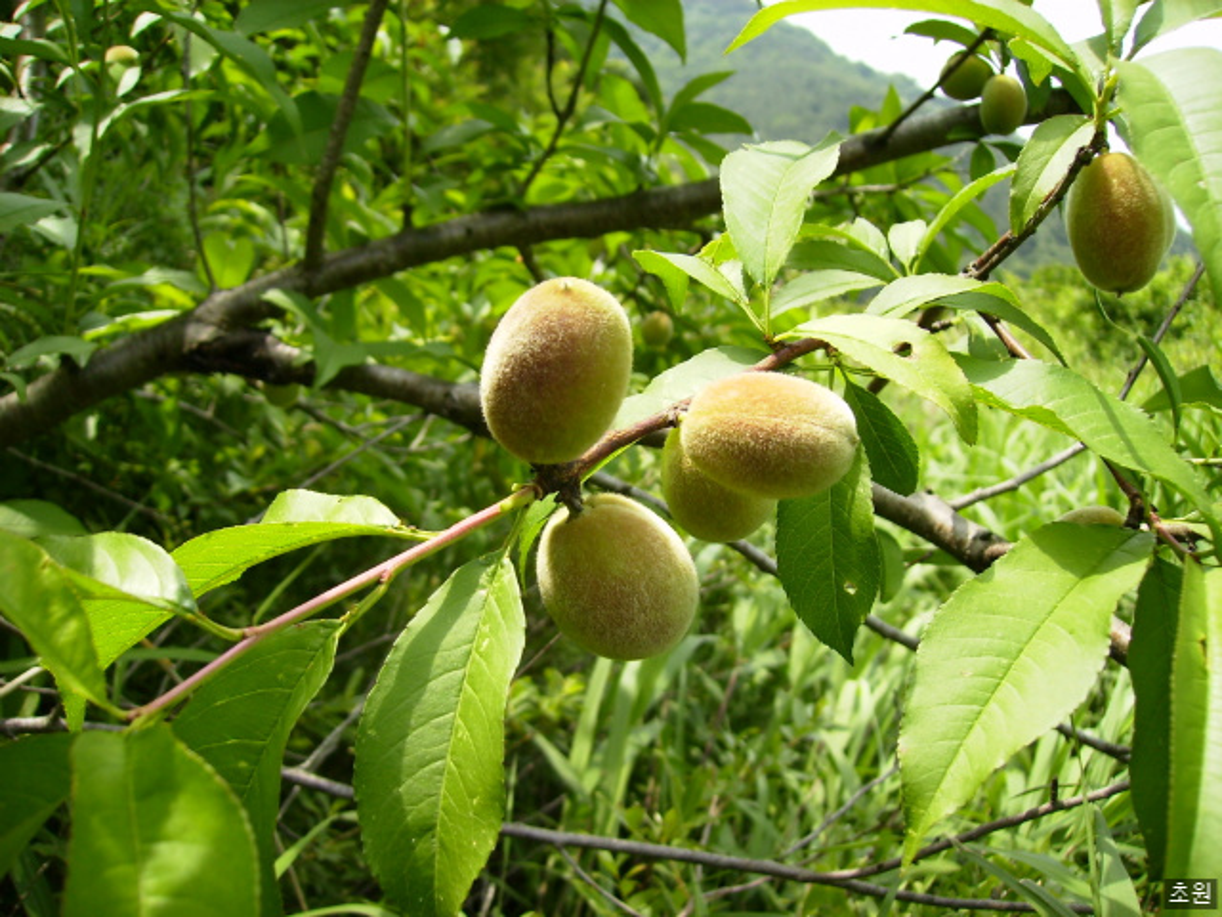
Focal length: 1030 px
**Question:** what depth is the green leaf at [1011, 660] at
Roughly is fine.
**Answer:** 8 inches.

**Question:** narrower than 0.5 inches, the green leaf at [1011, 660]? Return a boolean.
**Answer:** False

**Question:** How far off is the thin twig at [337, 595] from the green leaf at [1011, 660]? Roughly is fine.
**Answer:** 5 inches.

